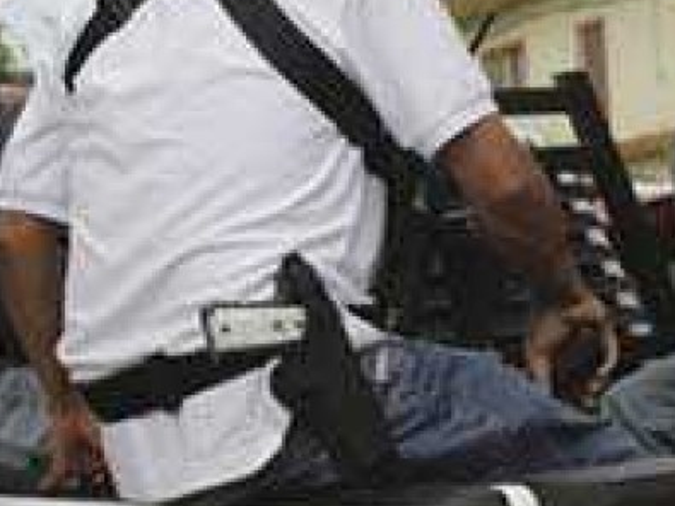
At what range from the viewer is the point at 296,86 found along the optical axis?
266 centimetres

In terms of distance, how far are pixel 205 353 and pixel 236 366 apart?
4 cm

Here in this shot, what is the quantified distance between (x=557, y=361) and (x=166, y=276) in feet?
2.29

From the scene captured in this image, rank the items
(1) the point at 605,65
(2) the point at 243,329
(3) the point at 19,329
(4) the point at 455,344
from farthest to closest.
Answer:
(1) the point at 605,65 > (4) the point at 455,344 > (3) the point at 19,329 > (2) the point at 243,329

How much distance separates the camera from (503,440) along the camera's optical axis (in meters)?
2.63

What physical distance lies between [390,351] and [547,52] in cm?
3051

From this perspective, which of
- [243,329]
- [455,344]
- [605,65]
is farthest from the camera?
[605,65]

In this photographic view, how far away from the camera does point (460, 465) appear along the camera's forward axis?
103 inches

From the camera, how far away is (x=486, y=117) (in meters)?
2.66

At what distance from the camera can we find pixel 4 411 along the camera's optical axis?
11.7 ft

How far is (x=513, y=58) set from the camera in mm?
34328

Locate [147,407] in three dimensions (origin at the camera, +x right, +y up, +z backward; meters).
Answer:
(-0.22, -0.18, -2.64)

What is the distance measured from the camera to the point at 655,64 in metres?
30.5

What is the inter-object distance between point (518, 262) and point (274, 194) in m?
0.35

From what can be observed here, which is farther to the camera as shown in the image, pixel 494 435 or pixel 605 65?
pixel 605 65

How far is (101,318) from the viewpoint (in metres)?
2.70

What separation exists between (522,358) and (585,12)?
93.7ft

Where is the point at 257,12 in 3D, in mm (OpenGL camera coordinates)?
(-94, 283, -2681)

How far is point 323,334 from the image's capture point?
99.0 inches

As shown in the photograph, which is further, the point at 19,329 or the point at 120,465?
the point at 19,329

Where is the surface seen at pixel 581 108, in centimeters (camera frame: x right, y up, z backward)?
(49, 29, -450)

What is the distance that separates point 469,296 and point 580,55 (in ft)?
93.9

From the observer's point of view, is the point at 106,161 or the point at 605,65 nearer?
the point at 106,161
